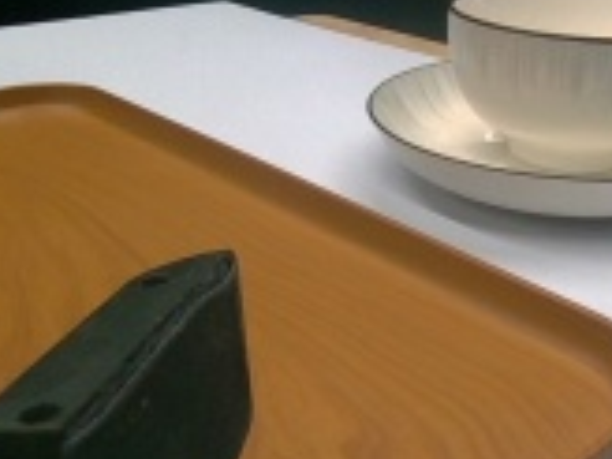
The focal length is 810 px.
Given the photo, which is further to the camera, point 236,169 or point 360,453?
point 236,169

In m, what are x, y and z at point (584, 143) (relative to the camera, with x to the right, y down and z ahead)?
(0.110, -0.034, 0.309)

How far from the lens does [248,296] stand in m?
0.27

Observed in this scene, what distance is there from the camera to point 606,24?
1.205 ft

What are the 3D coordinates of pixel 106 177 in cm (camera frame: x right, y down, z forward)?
(-8.0, -2.2, 36.5)

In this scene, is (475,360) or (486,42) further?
(486,42)

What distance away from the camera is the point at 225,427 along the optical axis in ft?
0.32

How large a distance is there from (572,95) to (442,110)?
104 millimetres

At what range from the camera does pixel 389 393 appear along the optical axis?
216 mm

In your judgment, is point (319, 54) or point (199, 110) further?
point (319, 54)

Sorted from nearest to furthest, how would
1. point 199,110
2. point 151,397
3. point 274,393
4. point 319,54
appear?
1. point 151,397
2. point 274,393
3. point 199,110
4. point 319,54

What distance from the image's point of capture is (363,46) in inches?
23.01

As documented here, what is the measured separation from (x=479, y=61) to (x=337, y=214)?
0.08 m

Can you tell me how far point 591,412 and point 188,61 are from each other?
40.9cm

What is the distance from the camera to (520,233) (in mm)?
303

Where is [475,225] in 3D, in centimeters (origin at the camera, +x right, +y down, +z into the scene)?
(6.6, -0.1, 31.2)

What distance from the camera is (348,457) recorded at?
0.638 ft

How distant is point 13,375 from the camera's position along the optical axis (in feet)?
0.78

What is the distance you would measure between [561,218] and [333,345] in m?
0.12

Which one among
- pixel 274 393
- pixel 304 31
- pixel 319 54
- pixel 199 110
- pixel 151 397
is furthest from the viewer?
pixel 304 31

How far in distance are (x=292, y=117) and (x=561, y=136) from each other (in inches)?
6.69

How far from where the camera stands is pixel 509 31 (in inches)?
11.58

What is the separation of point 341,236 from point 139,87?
0.24 meters
